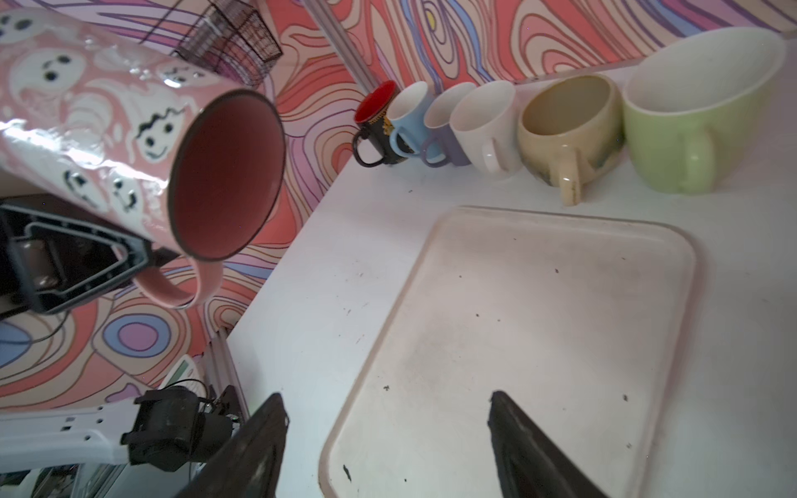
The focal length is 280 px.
Looking at this photo directly, which side of the picture is the pink mug on, right or left?
Options: left | right
=> left
If the gripper needs to retreat from the pink mug, does it go right or left from the camera's viewpoint?
Options: right | left
=> right
